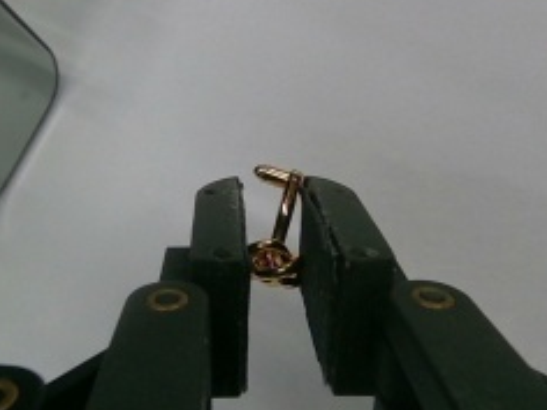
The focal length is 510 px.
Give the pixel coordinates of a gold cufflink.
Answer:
(276,232)

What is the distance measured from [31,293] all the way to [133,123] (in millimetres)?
63

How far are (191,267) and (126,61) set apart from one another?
0.118 metres

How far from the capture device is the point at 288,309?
0.142 meters

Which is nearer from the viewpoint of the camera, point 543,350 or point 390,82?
point 543,350

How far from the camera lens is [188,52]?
0.549ft

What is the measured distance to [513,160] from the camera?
143mm

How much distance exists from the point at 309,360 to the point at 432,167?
0.064 meters

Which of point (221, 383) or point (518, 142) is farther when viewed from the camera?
point (518, 142)

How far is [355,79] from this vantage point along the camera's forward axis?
156mm

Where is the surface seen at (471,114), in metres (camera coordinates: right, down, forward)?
(0.056, -0.026, 0.148)

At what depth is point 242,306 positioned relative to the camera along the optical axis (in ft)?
0.251

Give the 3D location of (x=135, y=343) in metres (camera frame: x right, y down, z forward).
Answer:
(-0.017, 0.017, 0.061)

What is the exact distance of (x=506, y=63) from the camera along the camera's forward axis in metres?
0.150

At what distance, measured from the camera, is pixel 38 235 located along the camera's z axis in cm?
15.9

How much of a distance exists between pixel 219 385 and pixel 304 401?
0.062m

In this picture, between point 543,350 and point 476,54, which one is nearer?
point 543,350

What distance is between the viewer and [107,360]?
0.058m
